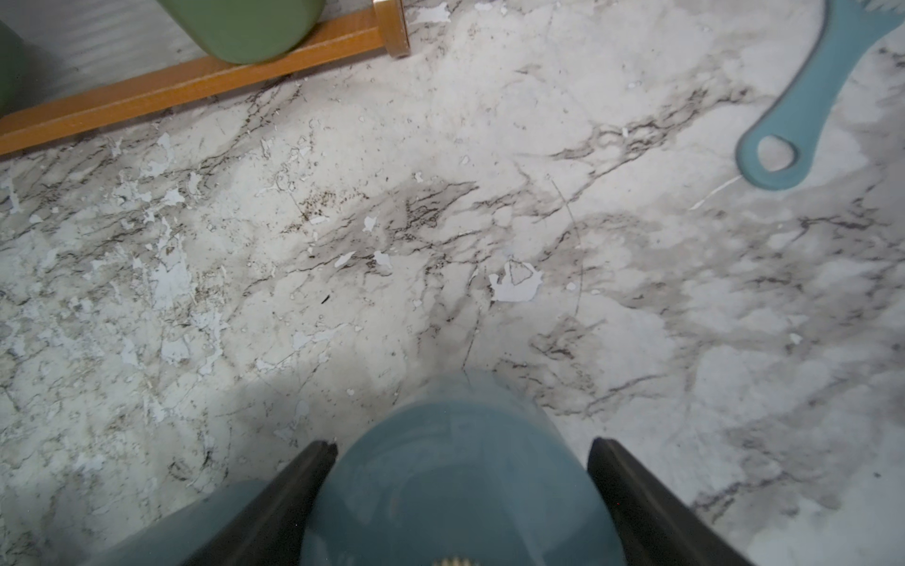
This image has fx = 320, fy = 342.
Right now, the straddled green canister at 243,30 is 18.9 cm from the gripper tips.
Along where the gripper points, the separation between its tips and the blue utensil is 11.0 cm.
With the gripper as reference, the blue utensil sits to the right.
